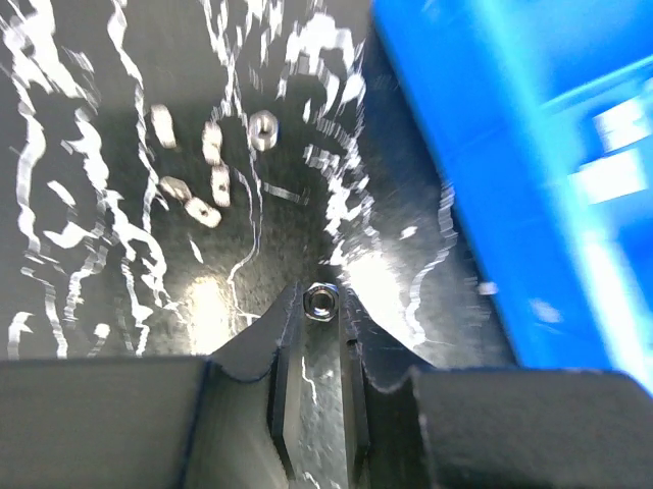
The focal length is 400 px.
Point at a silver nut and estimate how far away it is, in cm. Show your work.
Location: (320, 297)
Endpoints: (320, 283), (320, 320)
Size in pixels = 320 − 283 = 37 px
True size ≈ 1.4 cm
Distance from the camera = focal length × true size / size in pixels = 400 × 1.4 / 37 = 15.1 cm
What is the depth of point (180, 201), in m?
0.190
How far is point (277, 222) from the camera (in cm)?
19.1
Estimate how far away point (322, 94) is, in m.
0.191
